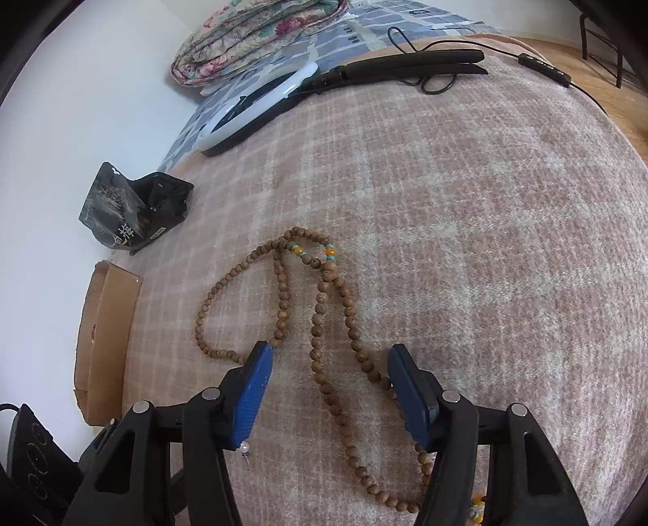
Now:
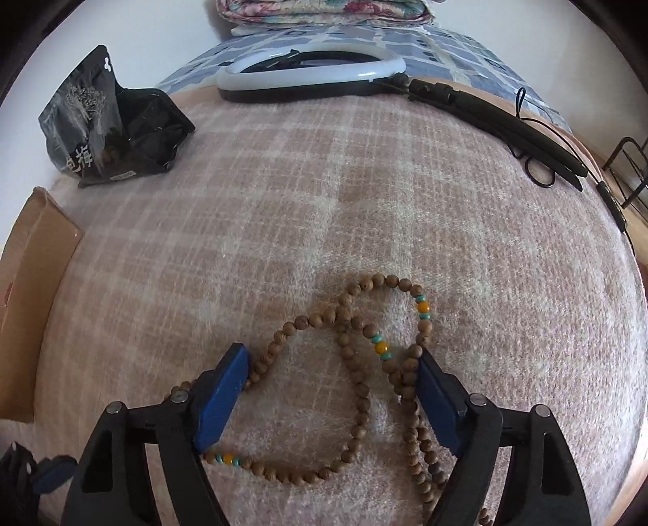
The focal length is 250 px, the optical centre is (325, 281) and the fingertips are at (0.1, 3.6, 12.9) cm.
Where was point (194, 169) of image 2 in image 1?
[197, 210]
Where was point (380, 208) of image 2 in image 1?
[291, 180]
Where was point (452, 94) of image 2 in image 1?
[342, 71]
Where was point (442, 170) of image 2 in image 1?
[335, 132]
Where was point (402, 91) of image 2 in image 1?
[312, 91]
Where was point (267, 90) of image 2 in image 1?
[228, 139]
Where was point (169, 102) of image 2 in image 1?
[167, 176]
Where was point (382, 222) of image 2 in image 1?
[292, 188]
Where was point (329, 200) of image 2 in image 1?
[267, 191]
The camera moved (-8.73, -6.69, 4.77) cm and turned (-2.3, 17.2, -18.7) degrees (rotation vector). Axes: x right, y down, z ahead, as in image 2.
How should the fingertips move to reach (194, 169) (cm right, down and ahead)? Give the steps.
In image 1: (197, 210)
Lens distortion: significant, but it mostly cancels in the depth
With the camera's turn undone = (197, 210) rotated by (2.3, -17.2, 18.7) degrees = (122, 121)
Disparity in x = 122 - 194 = -72 px
Pixels from centre = 122 - 325 = -203 px
Depth = (focal length * move right - pixels from centre * move ahead) / disparity = (250 * (-8.73) - (-203) * 4.77) / (-72) = (-2182.5 - (-968.31)) / (-72) = -1214.19 / (-72) = 16.9 cm
Right of the camera ~ -10.8 cm
Down from the camera ~ -9.2 cm
Offset = (right, down, depth) - fingertips = (-10.8, -9.2, 16.9) - (0.1, 3.6, 12.9) = (-10.9, -12.8, 4.0) cm
Between the fingers? no
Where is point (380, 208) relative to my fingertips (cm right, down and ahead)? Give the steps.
In image 1: (291, 180)
Lens distortion: small
With the camera's turn undone = (291, 180) rotated by (2.3, -17.2, 18.7) degrees = (250, 142)
Disparity in x = 250 - 380 = -130 px
Pixels from centre = 250 - 325 = -75 px
Depth = (focal length * move right - pixels from centre * move ahead) / disparity = (250 * (-8.73) - (-75) * 4.77) / (-130) = (-2182.5 - (-357.75)) / (-130) = -1824.75 / (-130) = 14.0 cm
Right of the camera ~ 3.2 cm
Down from the camera ~ -4.3 cm
Offset = (right, down, depth) - fingertips = (3.2, -4.3, 14.0) - (0.1, 3.6, 12.9) = (3.1, -7.9, 1.1) cm
Between the fingers? no
